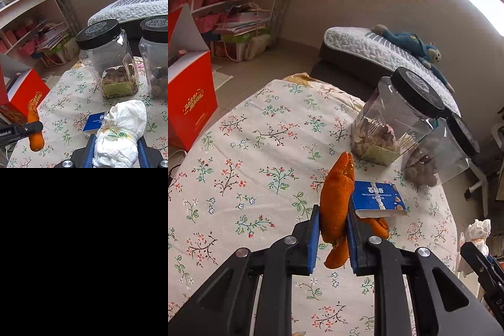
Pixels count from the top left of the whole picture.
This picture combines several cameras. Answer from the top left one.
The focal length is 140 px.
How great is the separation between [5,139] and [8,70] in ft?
2.610

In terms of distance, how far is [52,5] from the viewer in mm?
1148

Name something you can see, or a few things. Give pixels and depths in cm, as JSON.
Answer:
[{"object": "crumpled white tissue wad", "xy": [121, 135], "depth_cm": 9.1}]

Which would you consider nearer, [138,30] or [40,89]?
[138,30]

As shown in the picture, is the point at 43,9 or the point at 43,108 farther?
the point at 43,9

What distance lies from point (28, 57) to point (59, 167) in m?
1.445

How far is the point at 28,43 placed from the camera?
120.6 cm

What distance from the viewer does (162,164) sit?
5.9 cm

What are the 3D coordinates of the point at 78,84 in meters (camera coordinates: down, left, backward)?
(0.001, 0.019, -0.437)

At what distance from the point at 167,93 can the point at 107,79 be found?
131 millimetres

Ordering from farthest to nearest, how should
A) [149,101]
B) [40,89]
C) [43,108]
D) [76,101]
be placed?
1. [40,89]
2. [43,108]
3. [76,101]
4. [149,101]

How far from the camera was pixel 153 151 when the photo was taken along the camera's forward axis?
76 mm

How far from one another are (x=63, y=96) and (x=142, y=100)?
0.250 meters

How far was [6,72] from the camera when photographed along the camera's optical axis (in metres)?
0.834

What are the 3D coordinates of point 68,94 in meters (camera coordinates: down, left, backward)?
(0.032, 0.048, -0.427)

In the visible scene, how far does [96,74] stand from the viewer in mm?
295

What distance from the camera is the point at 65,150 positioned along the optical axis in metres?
0.288

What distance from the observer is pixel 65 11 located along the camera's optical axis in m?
1.210
